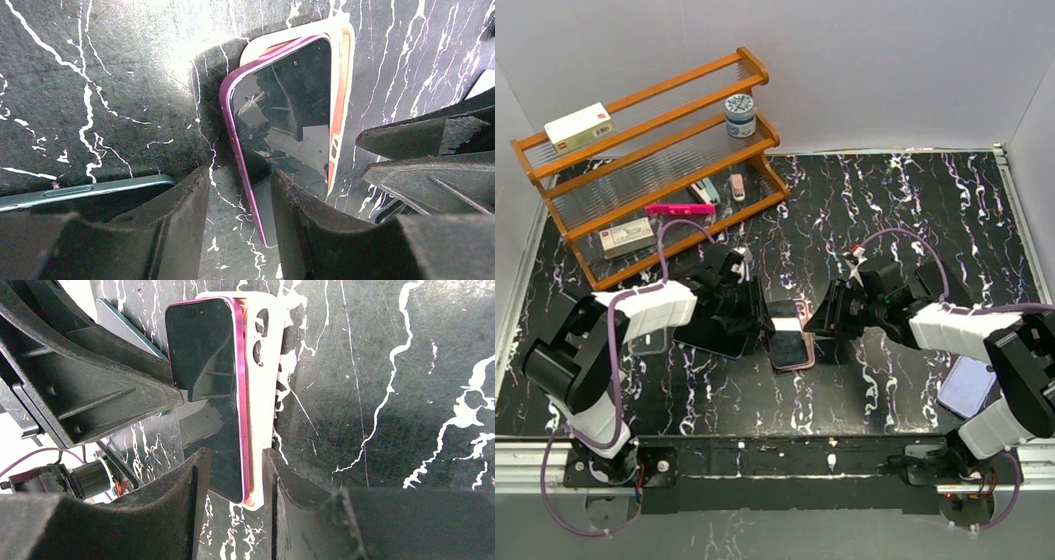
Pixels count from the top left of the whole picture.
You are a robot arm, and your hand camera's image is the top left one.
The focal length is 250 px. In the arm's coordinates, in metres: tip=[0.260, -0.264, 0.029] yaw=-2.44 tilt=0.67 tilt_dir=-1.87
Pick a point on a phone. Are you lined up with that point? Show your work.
Phone: at (286, 111)
Where the gripper would land, going straight down: (239, 172)
Gap right in the image: about 0.025 m
Gap up in the image: about 0.036 m
Image right, in the arm's axes = (cos(yaw), sin(yaw)) = (cos(-2.44), sin(-2.44)) = (-0.764, -0.645)
Image up, in the arm's axes = (-sin(yaw), cos(yaw)) = (0.645, -0.764)
Move = gap right * image right + gap up * image up = 0.025 * (-0.764, -0.645) + 0.036 * (0.645, -0.764) = (0.004, -0.044) m
New position = tip + move = (0.260, -0.264) + (0.004, -0.044) = (0.264, -0.308) m
Distance to move = sqrt(0.004^2 + (-0.044)^2) = 0.044 m
Lined up (within 0.02 m)? 0.044 >= 0.02, so no
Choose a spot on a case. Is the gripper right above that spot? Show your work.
Case: at (344, 52)
Where the gripper would land, going straight down: (239, 172)
Gap right in the image: about 0.090 m
Gap up in the image: about 0.057 m
Image right, in the arm's axes = (cos(yaw), sin(yaw)) = (cos(-2.44), sin(-2.44)) = (-0.764, -0.645)
Image up, in the arm's axes = (-sin(yaw), cos(yaw)) = (0.645, -0.764)
Move = gap right * image right + gap up * image up = 0.090 * (-0.764, -0.645) + 0.057 * (0.645, -0.764) = (-0.032, -0.102) m
New position = tip + move = (0.260, -0.264) + (-0.032, -0.102) = (0.228, -0.366) m
Distance to move = sqrt((-0.032)^2 + (-0.102)^2) = 0.107 m
Lined up (within 0.02 m)? 0.107 >= 0.02, so no
